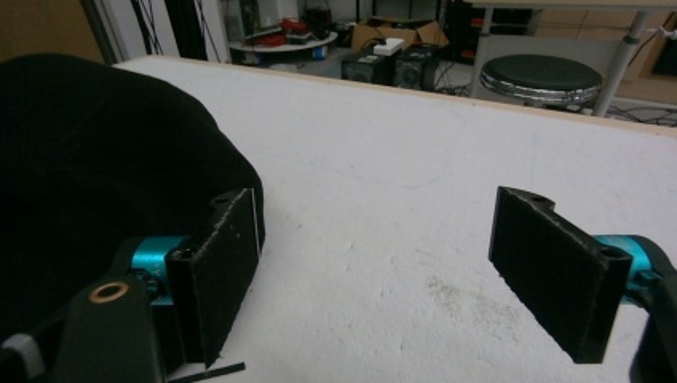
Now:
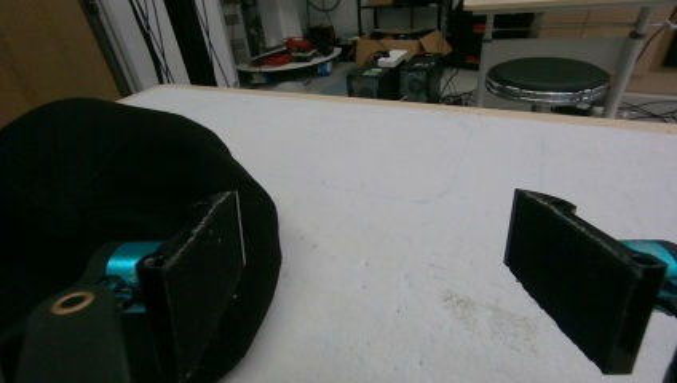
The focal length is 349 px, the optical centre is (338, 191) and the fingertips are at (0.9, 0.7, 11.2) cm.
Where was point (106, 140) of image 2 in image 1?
[82, 100]
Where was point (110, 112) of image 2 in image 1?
[89, 72]
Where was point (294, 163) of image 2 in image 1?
[283, 142]
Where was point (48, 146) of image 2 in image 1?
[17, 102]
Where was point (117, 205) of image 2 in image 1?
[92, 169]
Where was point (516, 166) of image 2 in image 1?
[507, 158]
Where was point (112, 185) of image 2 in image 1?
[87, 149]
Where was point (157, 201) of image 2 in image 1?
[136, 169]
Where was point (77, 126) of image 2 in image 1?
[50, 83]
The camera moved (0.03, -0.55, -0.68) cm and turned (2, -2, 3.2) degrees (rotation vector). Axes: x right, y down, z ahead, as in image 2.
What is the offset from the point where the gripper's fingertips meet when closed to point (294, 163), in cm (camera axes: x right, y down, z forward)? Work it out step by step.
Match in image 1: (283, 142)
Lens distortion: small
Corrected for the turn = (283, 142) rotated by (-2, 2, -3.2) degrees = (293, 157)
Shift in y = 157 - 163 = -6 px, too small to triangulate
Depth ≈ 36.8 cm
Right of the camera = (x - centre x) · depth / focal length = (294 - 338) · 36.8 / 349 = -4.6 cm
Down from the camera = (y - centre y) · depth / focal length = (163 - 191) · 36.8 / 349 = -3.0 cm
From the fingertips = (right, down, depth) - fingertips = (-4.6, -3.0, 36.8) - (0.9, 0.7, 11.2) = (-5.5, -3.7, 25.6) cm
Between the fingers? no
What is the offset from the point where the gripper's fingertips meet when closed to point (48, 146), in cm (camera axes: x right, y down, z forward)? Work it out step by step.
Match in image 1: (17, 102)
Lens distortion: small
Corrected for the turn = (17, 102) rotated by (-2, 2, -3.2) degrees = (37, 134)
Shift in y = 134 - 146 = -12 px
Pixels from centre = 134 - 191 = -57 px
Depth = (focal length · move down - pixels from centre · move ahead) / shift = (349 · (-0.55) - (-57) · (-0.68)) / (-12) = (-191.95 - 38.76) / (-12) = -230.71 / (-12) = 19.2 cm
Right of the camera ≈ -16.2 cm
Down from the camera ≈ -2.5 cm
From the fingertips = (right, down, depth) - fingertips = (-16.2, -2.5, 19.2) - (0.9, 0.7, 11.2) = (-17.1, -3.2, 8.0) cm
Between the fingers? no
